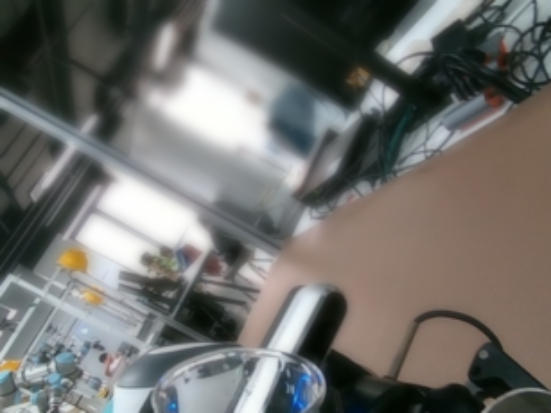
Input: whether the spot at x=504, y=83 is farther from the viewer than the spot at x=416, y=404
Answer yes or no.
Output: Yes.
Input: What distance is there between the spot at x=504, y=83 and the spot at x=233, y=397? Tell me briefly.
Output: Looks like 593 mm.
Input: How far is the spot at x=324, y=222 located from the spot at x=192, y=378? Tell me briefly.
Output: About 979 mm, straight-line.
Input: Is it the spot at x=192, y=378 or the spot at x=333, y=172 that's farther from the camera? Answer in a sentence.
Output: That would be the spot at x=333, y=172.
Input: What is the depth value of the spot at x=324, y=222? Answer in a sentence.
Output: I'd estimate 1137 mm.
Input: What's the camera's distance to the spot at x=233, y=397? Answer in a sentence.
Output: I'd say 173 mm.
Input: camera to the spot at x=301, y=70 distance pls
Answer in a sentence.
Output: I'd say 1091 mm.
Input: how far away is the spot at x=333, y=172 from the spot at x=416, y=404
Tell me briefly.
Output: Just about 879 mm.
